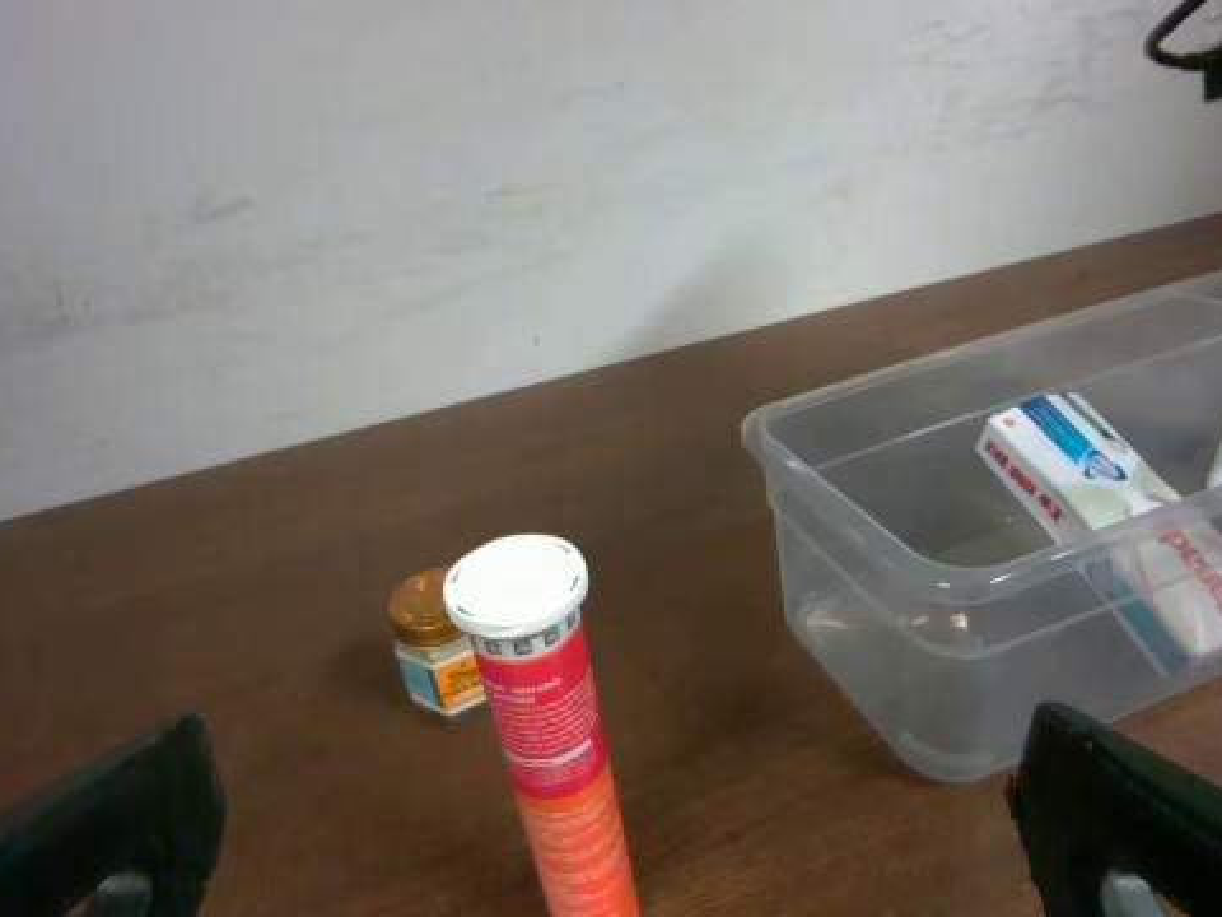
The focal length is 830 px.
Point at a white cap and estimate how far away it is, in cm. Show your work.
Position in the image: (512, 587)
Endpoints: (444, 587), (586, 587)
Size in pixels = 586 - 444 = 142 px
Physical size ~ 3.3 cm
Distance = focal length * physical size / size in pixels = 830 * 3.3 / 142 = 19.3 cm
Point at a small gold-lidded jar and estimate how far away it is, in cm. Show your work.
Position in the image: (428, 640)
Endpoints: (409, 580), (454, 715)
Size in pixels = sqrt((454 - 409)**2 + (715 - 580)**2) = 142 px
Physical size ~ 6.0 cm
Distance = focal length * physical size / size in pixels = 830 * 6.0 / 142 = 35.1 cm
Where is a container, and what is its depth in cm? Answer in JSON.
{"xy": [955, 622], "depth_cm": 24.4}
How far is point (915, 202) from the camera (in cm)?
68.6
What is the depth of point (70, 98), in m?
0.48
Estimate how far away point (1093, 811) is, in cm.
8.0
